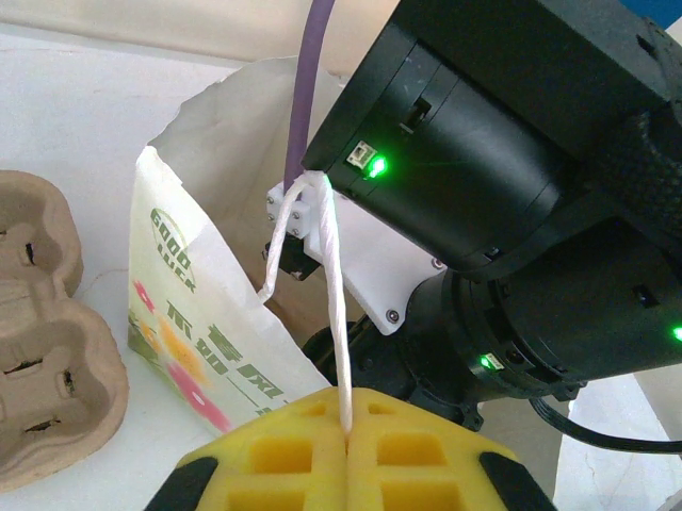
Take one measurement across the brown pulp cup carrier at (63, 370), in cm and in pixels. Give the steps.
Physical size ≈ 18.6 cm
Opposite edges: (63, 198), (63, 467)
Size in pixels = 467 − 198 = 269 px
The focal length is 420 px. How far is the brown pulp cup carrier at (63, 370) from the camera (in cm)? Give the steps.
Distance from the camera = focal length × physical size ÷ size in pixels = 420 × 18.6 ÷ 269 = 29.0 cm
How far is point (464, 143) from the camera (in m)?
0.089
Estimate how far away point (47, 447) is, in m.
0.243
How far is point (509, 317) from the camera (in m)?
0.134
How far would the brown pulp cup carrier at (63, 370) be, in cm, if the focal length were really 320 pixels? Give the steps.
Distance from the camera = focal length × physical size ÷ size in pixels = 320 × 18.6 ÷ 269 = 22.1 cm
